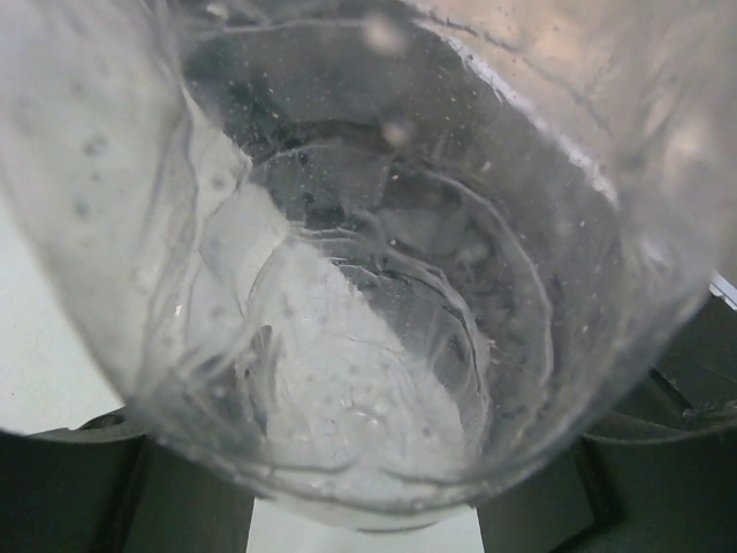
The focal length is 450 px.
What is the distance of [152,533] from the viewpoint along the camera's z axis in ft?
0.22

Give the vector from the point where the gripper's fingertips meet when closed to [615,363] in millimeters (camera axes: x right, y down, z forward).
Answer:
(152, 39, 124)

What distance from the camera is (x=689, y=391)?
0.24m

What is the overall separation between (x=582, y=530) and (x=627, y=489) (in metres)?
0.02

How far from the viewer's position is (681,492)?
4.6 cm

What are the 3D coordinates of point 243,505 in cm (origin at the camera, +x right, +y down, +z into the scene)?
(-3.2, 5.8, 11.0)

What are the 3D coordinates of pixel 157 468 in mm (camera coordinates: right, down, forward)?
(-32, 29, 66)

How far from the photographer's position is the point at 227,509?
0.318 ft

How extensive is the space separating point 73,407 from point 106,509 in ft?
0.85

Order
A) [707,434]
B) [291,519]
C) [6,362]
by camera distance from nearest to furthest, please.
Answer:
[707,434], [291,519], [6,362]

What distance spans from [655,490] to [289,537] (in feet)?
0.79

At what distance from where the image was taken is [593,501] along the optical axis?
5.8 centimetres

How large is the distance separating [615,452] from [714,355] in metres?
0.26

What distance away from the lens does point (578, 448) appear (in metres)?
0.06

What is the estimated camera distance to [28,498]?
46 mm

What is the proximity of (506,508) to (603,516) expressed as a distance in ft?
0.13

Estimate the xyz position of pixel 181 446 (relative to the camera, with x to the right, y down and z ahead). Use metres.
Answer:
(-0.032, 0.029, 0.074)

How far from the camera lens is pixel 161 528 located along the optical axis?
6.8 centimetres

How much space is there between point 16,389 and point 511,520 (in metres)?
0.30

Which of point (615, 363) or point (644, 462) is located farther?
point (615, 363)

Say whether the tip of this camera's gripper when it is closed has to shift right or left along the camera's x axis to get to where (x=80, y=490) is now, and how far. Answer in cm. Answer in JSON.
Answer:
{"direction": "left", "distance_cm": 3.2}

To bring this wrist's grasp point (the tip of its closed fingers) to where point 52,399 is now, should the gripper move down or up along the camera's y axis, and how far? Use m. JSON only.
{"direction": "down", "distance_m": 0.059}

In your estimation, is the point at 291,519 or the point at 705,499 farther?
the point at 291,519

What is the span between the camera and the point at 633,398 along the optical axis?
250mm

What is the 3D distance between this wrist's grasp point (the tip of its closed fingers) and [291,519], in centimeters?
15.9

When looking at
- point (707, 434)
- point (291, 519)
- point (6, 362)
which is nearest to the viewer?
point (707, 434)

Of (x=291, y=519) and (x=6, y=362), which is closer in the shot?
(x=291, y=519)
